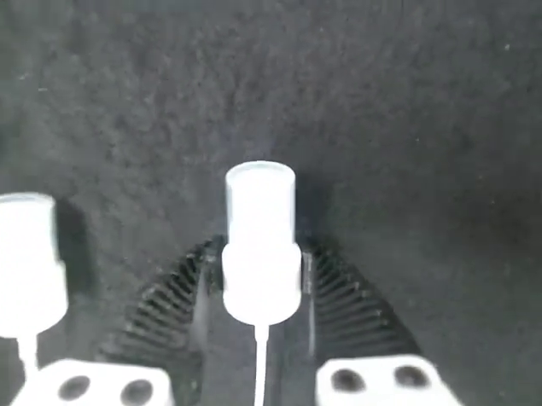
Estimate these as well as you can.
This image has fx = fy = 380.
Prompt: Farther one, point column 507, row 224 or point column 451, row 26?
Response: point column 507, row 224

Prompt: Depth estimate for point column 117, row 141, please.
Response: 11.6 cm

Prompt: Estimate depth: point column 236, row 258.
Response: 11.7 cm

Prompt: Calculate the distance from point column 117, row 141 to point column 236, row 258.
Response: 5.0 cm

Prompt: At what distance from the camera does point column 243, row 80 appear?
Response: 10.7 cm

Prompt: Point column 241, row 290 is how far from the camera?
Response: 11.9 cm

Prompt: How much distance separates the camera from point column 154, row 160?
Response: 11.7 cm

